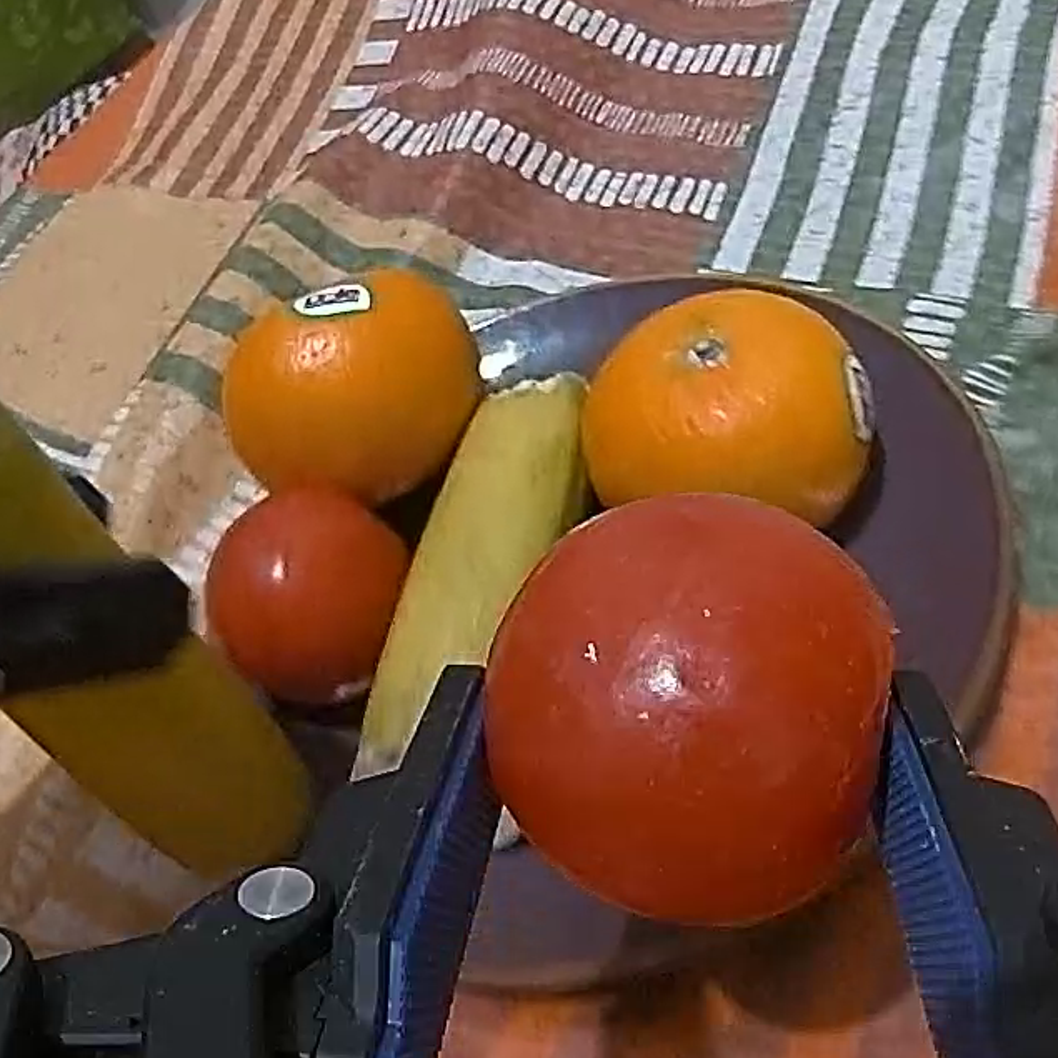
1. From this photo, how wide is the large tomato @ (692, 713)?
4.2 centimetres.
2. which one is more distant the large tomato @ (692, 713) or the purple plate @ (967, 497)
The purple plate.
